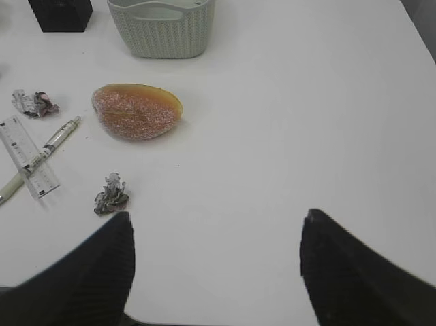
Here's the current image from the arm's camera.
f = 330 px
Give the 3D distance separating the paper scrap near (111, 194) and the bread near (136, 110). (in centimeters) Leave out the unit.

10

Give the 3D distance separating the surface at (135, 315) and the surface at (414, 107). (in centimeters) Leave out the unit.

43

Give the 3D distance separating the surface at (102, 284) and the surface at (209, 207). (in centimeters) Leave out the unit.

29

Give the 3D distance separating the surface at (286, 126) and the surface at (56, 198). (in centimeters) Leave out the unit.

29

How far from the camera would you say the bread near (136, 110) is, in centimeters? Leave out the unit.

39

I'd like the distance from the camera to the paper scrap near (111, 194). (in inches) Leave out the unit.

14

